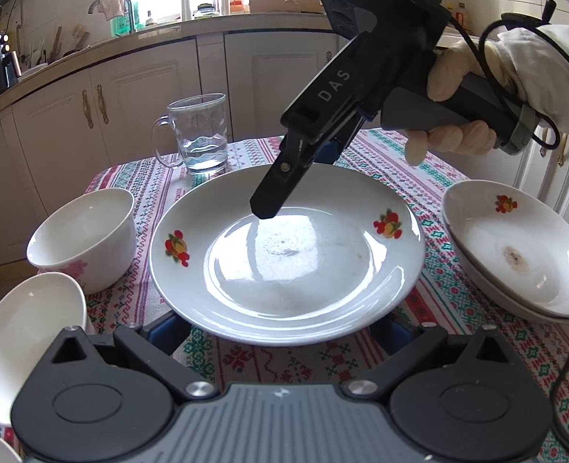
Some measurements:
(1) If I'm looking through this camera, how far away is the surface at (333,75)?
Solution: 117 millimetres
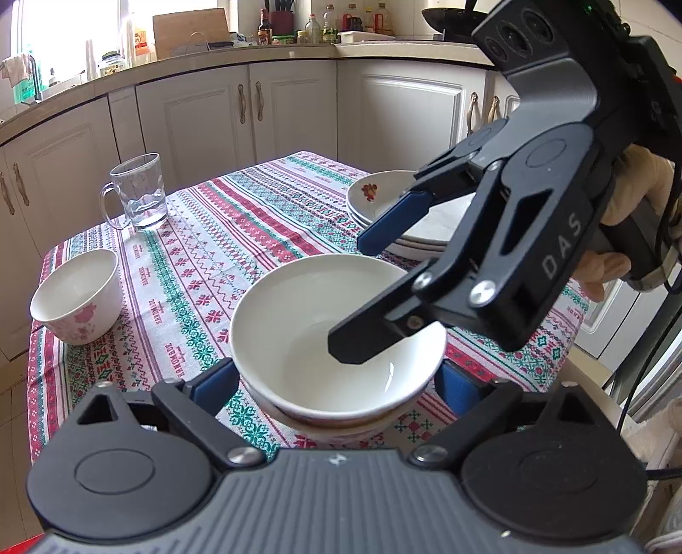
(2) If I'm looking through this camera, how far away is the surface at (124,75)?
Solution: 574 millimetres
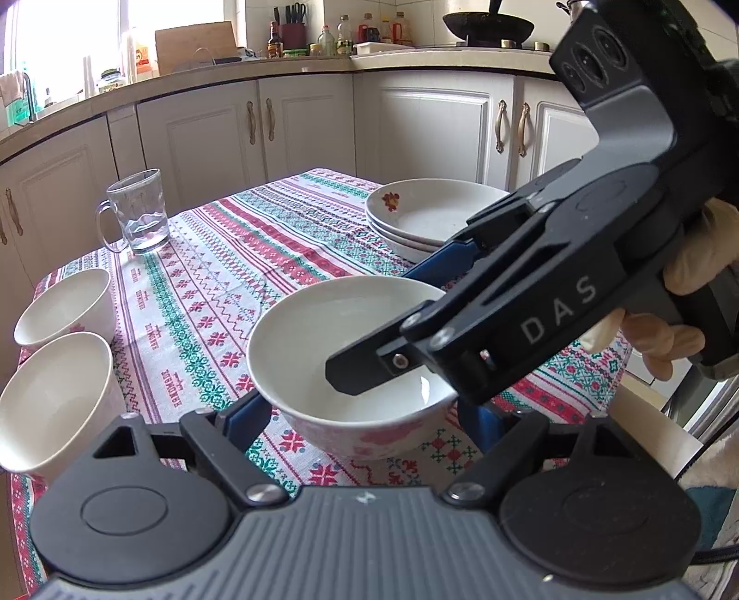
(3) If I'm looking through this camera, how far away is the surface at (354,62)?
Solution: 939 millimetres
